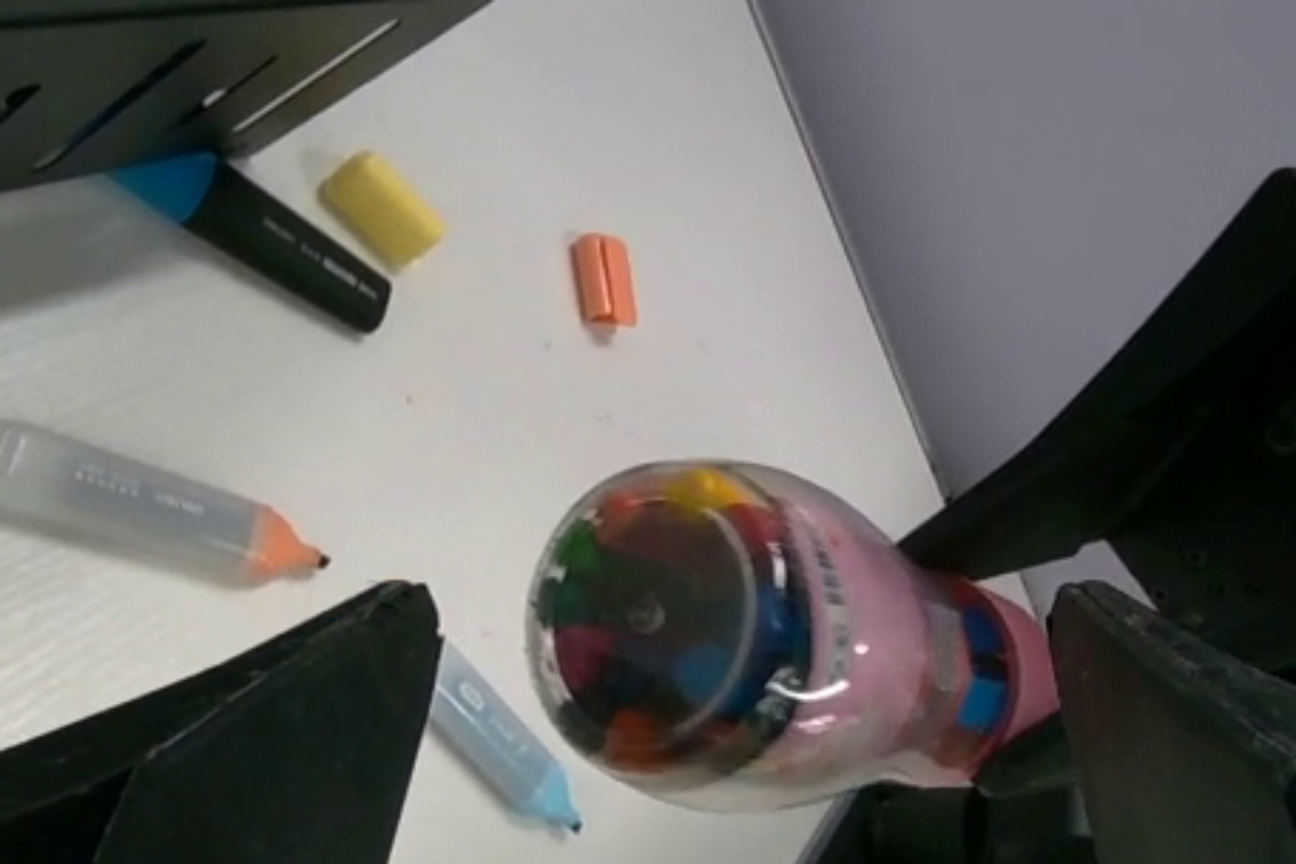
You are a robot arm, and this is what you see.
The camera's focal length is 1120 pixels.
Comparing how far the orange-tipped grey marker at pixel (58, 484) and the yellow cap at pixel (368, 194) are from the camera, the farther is the yellow cap.
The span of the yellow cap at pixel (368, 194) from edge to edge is 26 mm.
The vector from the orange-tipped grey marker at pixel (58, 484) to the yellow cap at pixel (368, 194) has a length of 151 mm.
